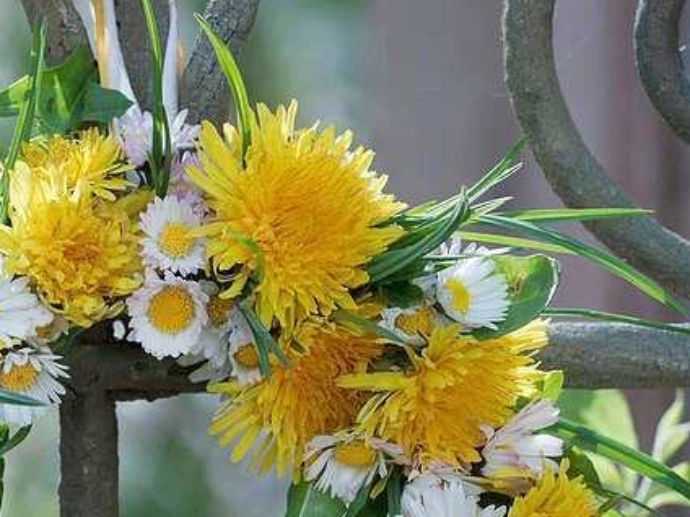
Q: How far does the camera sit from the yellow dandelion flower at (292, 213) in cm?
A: 38.6 cm.
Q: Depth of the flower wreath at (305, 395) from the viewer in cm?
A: 40.1 cm.
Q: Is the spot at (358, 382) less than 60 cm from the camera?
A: Yes.
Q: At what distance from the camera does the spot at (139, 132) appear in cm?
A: 39.8 cm.
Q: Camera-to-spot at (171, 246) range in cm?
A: 38.9 cm.
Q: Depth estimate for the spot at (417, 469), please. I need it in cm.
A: 39.3 cm.
